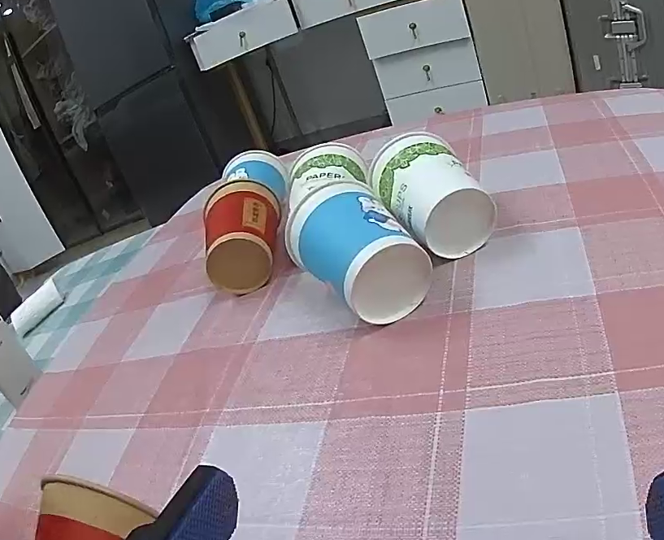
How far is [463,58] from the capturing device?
151.3 centimetres

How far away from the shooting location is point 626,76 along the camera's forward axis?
130.9 cm

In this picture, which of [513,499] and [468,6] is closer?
[513,499]

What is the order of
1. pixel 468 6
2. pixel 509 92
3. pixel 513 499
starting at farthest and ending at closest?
1. pixel 509 92
2. pixel 468 6
3. pixel 513 499

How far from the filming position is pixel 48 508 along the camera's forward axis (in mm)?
174

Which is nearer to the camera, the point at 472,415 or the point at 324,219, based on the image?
the point at 472,415

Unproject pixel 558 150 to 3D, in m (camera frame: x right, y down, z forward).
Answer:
(0.205, -0.117, 0.423)

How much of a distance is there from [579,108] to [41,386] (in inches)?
25.96

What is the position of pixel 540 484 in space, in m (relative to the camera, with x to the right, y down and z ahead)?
(0.082, 0.086, 0.174)

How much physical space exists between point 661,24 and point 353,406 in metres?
1.597

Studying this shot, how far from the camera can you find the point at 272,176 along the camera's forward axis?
1.624ft

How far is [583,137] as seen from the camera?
434 millimetres

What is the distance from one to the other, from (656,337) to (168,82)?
198.0 cm

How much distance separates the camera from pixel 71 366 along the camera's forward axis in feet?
1.458

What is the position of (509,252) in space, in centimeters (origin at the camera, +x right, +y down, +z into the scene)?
(11.7, -1.3, 31.6)

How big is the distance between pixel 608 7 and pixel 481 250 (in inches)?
55.26

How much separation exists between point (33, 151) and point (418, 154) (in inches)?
106.34

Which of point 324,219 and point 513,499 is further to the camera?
point 324,219

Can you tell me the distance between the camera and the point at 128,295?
52.2cm

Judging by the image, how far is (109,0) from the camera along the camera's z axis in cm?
166.6

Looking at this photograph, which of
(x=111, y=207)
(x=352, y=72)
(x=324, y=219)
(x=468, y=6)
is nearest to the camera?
(x=324, y=219)

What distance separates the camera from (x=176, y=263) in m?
0.535

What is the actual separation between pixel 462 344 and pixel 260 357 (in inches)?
5.34
